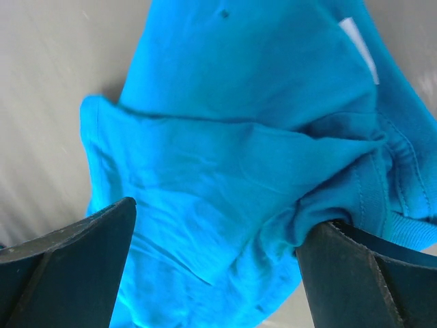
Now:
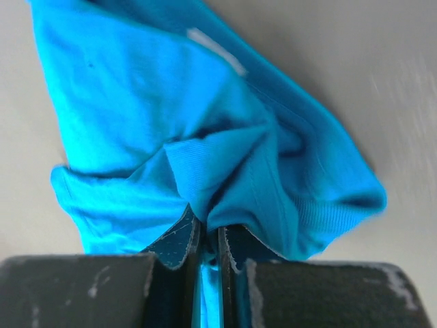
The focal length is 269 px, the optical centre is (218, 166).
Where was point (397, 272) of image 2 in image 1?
on the gripper
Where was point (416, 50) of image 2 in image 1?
out of view
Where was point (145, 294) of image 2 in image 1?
on the gripper
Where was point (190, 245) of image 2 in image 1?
on the gripper
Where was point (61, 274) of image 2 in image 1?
on the gripper
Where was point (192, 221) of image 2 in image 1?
on the gripper
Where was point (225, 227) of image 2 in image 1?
on the gripper
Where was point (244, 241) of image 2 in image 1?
on the gripper
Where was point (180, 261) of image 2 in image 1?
on the gripper
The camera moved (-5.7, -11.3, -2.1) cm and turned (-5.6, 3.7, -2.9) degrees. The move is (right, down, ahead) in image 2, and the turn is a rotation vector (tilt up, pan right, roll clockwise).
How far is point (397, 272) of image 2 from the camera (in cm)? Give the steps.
Same point in image 1: it moves with the camera, so can't triangulate
Estimated depth ≈ 3.4 cm
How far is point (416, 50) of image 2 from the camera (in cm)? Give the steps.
Same point in image 1: out of view, so can't triangulate
Estimated depth ≈ 8.6 cm
